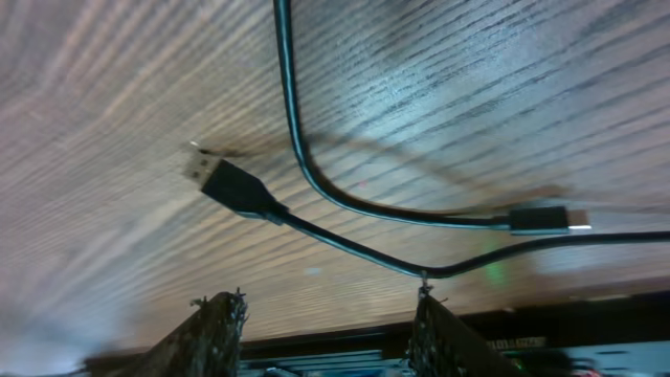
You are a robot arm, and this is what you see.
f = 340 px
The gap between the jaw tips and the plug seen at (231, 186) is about 3 inches.
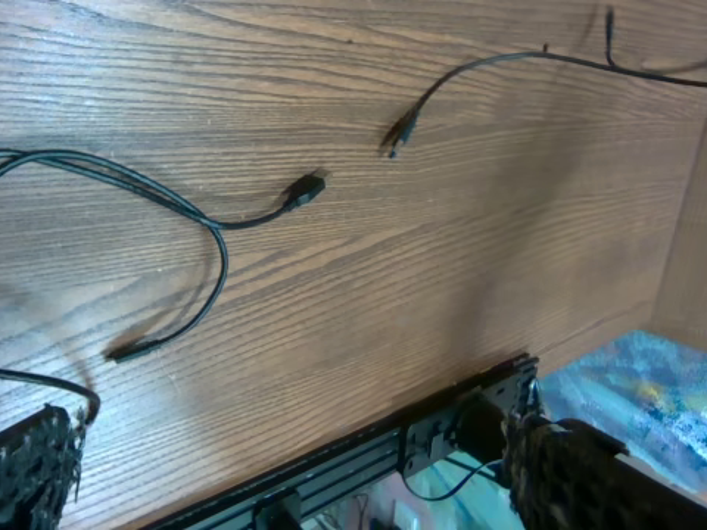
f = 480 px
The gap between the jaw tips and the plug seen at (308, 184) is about 11 inches.
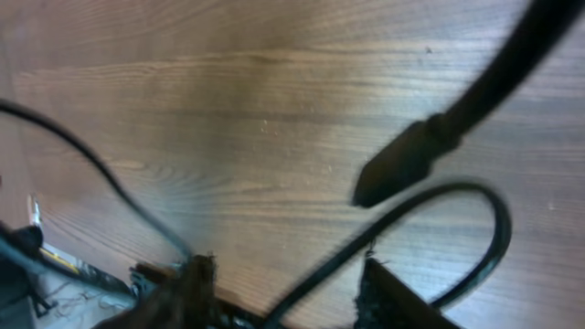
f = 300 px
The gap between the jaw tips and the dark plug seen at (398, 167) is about 9 inches.
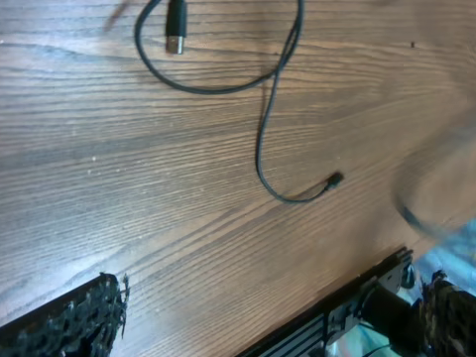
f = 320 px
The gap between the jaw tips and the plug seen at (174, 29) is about 9 inches.
